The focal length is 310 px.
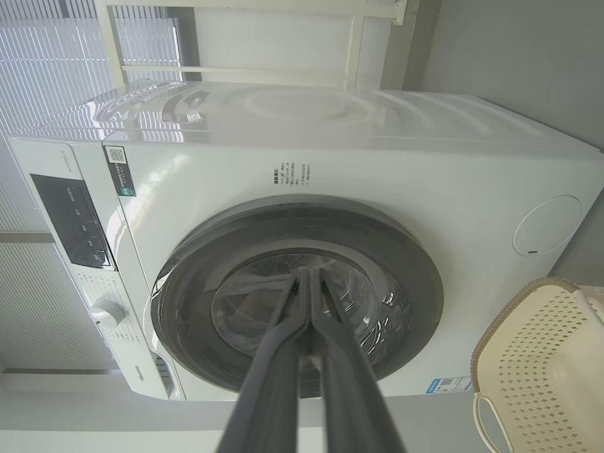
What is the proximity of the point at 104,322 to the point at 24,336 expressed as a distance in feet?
5.211

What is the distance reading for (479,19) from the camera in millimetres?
726

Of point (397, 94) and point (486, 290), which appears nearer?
point (486, 290)

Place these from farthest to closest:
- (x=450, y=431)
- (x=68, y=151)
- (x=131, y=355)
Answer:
(x=450, y=431) > (x=131, y=355) > (x=68, y=151)

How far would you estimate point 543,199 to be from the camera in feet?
1.363

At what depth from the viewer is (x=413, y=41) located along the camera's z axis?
2.996 feet

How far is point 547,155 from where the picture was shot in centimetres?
38.7

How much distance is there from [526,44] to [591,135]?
251mm

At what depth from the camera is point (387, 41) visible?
3.405 feet

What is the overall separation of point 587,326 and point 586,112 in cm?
32.1

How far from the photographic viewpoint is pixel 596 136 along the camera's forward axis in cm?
43.7

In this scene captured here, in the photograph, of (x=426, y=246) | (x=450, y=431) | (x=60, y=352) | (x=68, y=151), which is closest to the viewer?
(x=68, y=151)

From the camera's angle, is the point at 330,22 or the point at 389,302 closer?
the point at 389,302

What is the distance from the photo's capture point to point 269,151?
1.195ft

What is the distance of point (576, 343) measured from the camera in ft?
1.521

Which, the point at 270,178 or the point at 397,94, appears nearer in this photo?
the point at 270,178

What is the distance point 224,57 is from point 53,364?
188.1cm

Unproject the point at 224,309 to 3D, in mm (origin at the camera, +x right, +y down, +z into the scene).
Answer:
(-136, 144, 535)

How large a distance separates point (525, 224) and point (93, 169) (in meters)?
0.589

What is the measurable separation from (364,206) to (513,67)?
50.4 cm

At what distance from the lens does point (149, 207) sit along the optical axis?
1.335 feet

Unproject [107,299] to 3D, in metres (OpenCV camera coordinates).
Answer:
(-0.330, 0.123, 0.515)

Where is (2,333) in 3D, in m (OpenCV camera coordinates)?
(-1.567, 0.562, 1.536)
